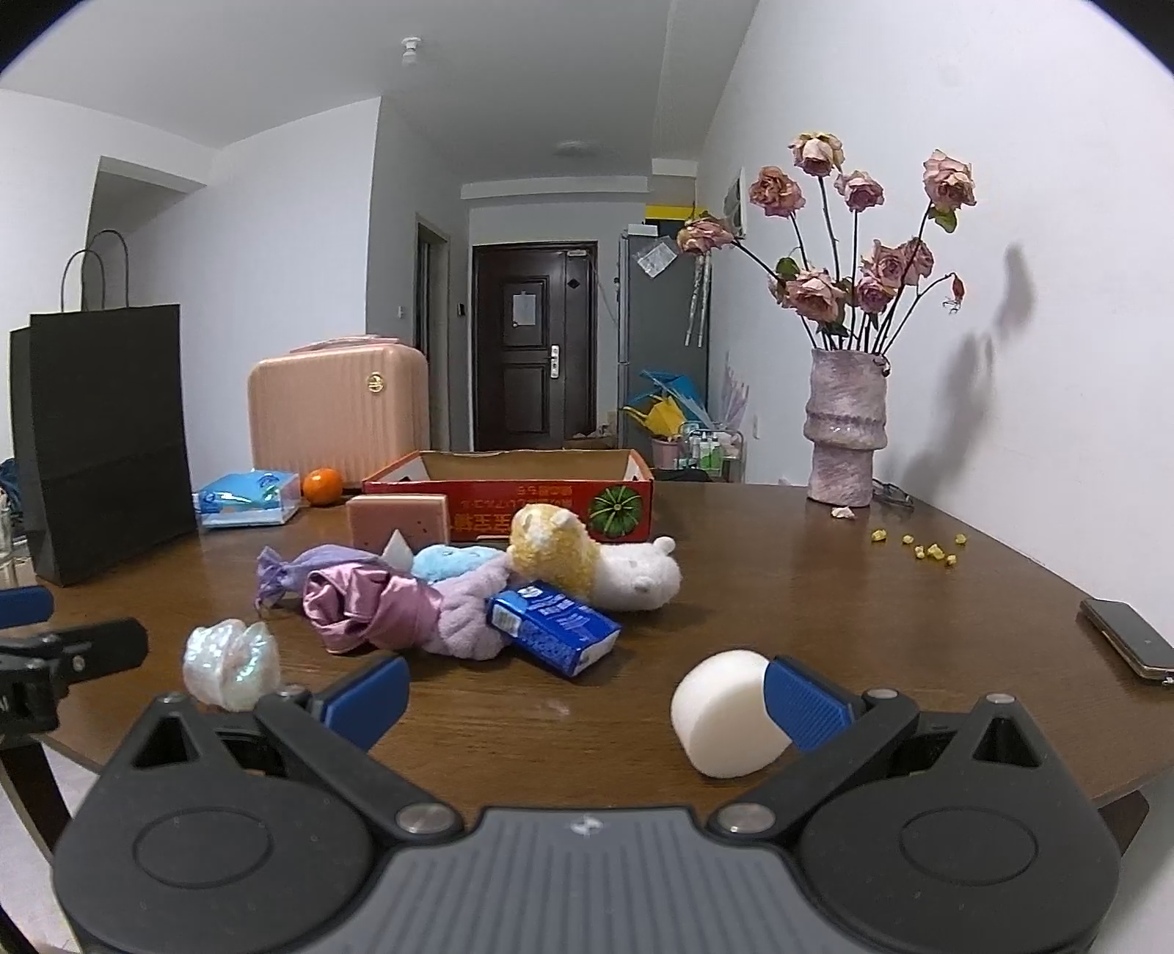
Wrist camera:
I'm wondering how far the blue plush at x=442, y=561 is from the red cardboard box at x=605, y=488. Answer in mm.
210 millimeters
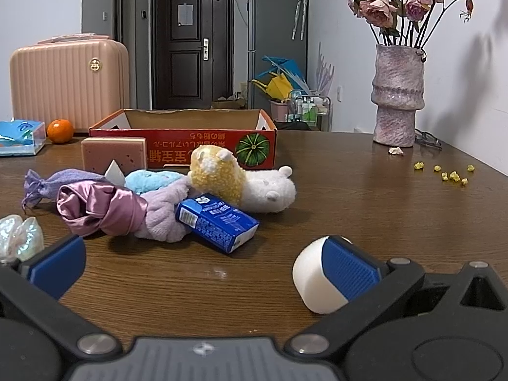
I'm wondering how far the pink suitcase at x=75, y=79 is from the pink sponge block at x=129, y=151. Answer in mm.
395 millimeters
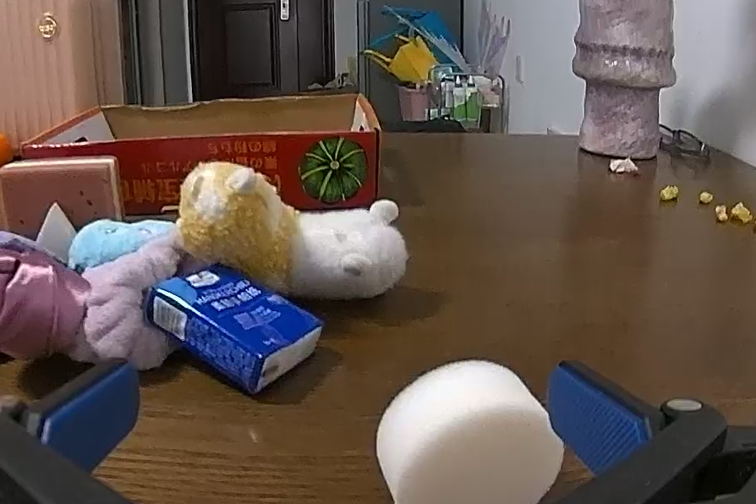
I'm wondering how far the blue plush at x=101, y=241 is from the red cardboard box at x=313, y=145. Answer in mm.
207 millimeters
